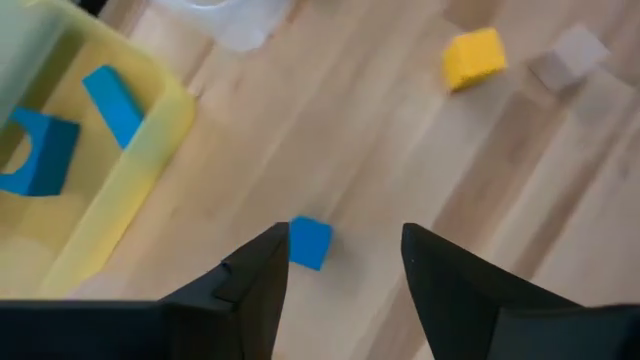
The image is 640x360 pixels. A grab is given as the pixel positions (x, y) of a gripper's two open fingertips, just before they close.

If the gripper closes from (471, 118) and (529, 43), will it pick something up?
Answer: No

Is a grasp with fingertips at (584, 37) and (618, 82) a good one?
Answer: No

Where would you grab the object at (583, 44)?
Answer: [[537, 43], [575, 85]]

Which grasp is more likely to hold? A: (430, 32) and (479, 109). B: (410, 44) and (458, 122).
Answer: A

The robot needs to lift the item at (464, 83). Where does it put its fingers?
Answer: [[421, 83], [515, 53]]

